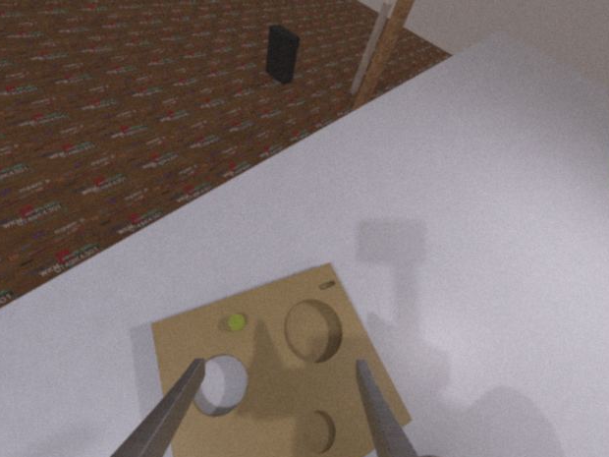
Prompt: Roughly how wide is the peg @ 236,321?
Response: approximately 1.3 centimetres

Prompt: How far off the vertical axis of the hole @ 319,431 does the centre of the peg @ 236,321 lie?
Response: approximately 9.9 centimetres

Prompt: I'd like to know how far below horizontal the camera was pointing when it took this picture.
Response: approximately 54 deg

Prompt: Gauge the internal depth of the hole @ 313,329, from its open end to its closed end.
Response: approximately 1.0 centimetres

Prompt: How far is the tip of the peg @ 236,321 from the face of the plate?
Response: approximately 0.6 centimetres

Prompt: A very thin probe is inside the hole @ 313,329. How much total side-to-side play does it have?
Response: approximately 5.3 centimetres

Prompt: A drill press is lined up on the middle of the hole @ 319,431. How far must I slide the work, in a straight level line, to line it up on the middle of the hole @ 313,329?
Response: approximately 7.1 centimetres

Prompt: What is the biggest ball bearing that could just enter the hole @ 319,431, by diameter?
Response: approximately 2.5 centimetres

